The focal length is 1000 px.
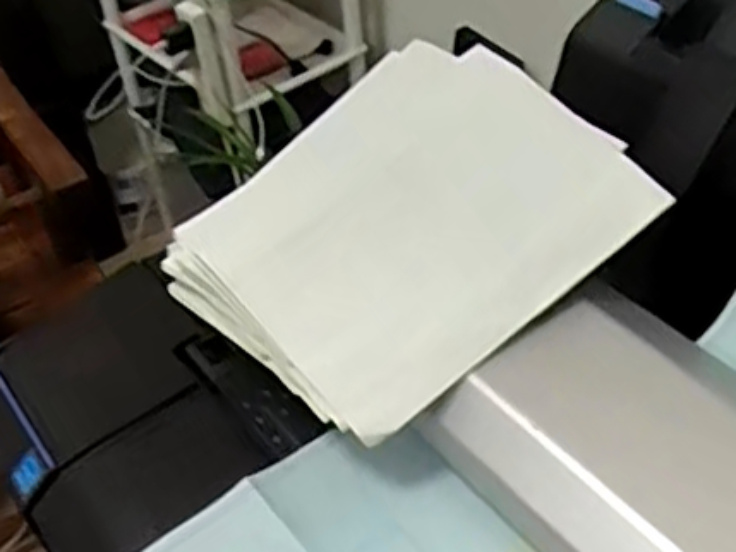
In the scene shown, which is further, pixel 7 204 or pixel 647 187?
pixel 7 204

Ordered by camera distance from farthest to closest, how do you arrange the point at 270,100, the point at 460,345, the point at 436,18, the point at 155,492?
the point at 436,18, the point at 270,100, the point at 155,492, the point at 460,345

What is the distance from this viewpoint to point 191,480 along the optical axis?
0.797 metres

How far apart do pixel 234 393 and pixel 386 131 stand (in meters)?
0.250

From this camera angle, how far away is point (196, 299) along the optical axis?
2.615ft

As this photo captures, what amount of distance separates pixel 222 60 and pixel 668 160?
813 millimetres

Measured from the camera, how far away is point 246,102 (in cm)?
148.2

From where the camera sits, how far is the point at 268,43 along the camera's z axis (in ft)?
4.918

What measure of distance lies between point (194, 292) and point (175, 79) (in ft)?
2.438

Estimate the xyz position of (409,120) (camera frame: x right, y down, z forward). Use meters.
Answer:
(0.034, -0.127, 0.815)

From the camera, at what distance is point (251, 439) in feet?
2.640

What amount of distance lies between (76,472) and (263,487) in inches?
6.09

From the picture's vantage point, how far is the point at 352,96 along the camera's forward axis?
34.16 inches

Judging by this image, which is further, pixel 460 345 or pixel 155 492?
pixel 155 492

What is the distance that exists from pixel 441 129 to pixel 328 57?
844 millimetres

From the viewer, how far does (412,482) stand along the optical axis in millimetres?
739

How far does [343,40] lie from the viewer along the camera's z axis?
1.582 metres

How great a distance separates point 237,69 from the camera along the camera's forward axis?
1.507 m

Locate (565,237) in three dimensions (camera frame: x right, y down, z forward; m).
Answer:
(0.146, -0.029, 0.743)

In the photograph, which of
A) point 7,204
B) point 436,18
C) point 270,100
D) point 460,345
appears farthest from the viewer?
point 436,18

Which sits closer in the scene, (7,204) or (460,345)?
(460,345)

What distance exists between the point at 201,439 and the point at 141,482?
5.8 centimetres

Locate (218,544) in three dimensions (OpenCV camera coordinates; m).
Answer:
(-0.108, 0.194, 0.716)
